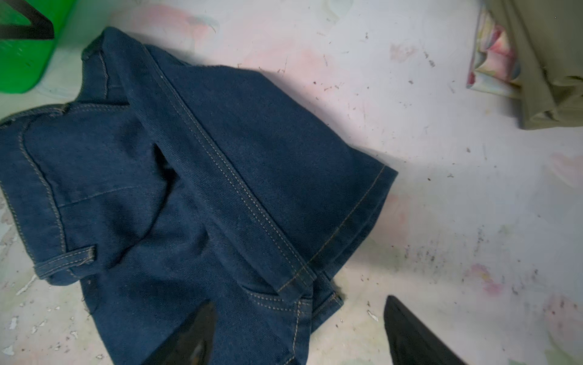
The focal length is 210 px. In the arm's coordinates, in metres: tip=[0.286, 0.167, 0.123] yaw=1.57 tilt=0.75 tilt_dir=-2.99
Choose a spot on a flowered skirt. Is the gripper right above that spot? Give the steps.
Flowered skirt: pixel (492, 57)
Going straight down, the gripper lands at: (304, 288)
Gap right in the picture ≈ 0.192 m
Gap up in the picture ≈ 0.201 m
Picture right, in the arm's axes = (cos(yaw), sin(yaw)) = (cos(1.57), sin(1.57)) = (0.001, 1.000)
Picture up, in the arm's axes = (-sin(yaw), cos(yaw)) = (-1.000, 0.001)
Move = gap right × picture right + gap up × picture up = 0.192 × (0.001, 1.000) + 0.201 × (-1.000, 0.001) = (-0.201, 0.192) m
New position = tip + move = (0.286, 0.167) + (-0.201, 0.192) = (0.085, 0.359) m
Length of the move = √((-0.201)² + 0.192²) = 0.278 m
Lined up (within 0.02 m)? 0.278 ≥ 0.02, so no
